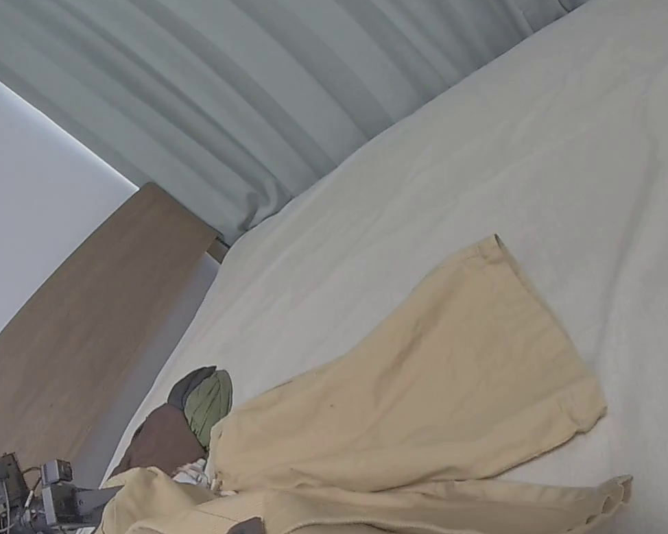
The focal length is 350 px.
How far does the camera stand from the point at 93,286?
1.042m

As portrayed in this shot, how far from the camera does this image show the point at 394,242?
0.590m

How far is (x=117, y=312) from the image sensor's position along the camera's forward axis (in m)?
1.059

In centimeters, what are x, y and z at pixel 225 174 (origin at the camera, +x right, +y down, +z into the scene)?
(-41.4, -37.3, 136.2)

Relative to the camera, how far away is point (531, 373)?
0.839 ft

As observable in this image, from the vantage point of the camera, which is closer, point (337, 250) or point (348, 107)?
point (337, 250)

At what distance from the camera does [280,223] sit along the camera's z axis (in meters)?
1.241

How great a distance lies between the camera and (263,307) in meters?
0.784

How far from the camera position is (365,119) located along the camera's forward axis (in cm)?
119.3

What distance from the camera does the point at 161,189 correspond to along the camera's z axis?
1.437 m

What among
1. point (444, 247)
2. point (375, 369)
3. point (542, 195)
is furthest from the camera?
point (444, 247)

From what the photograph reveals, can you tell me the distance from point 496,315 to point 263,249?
2.962 ft

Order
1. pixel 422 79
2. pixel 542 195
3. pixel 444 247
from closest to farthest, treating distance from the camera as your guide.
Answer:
pixel 542 195, pixel 444 247, pixel 422 79

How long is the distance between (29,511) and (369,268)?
61.1cm

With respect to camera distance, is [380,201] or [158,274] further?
[158,274]

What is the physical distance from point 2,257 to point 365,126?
1.311m

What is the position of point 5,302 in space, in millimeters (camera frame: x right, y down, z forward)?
(-1036, 67, 839)

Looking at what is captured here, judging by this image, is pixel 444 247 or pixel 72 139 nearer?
pixel 444 247

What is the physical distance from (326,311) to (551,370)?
37.9cm

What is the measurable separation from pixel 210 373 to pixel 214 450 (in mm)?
247

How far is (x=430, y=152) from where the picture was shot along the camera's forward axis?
77.0 cm

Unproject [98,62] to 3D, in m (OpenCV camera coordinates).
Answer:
(-0.827, -0.813, 1.091)

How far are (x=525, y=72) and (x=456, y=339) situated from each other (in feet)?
2.355
